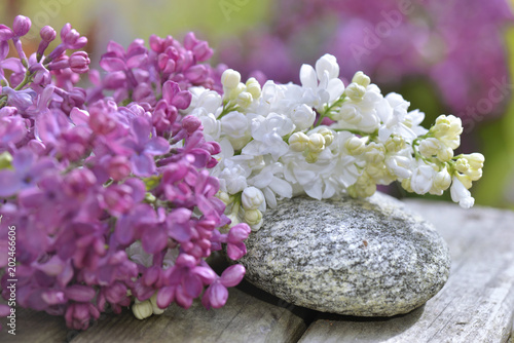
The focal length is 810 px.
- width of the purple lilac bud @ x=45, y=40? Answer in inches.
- 0.2 inches
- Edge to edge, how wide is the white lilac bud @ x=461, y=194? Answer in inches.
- 0.3 inches
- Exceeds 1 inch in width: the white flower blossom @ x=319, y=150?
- Yes
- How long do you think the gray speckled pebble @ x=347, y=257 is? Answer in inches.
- 3.1 inches
